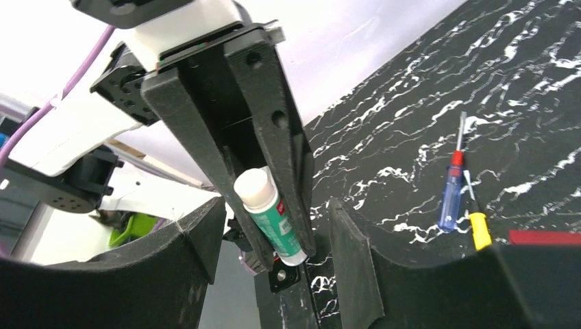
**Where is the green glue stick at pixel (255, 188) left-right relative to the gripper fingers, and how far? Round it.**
left by 0.01 m

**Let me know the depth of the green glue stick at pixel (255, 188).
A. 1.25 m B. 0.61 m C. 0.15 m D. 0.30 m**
C

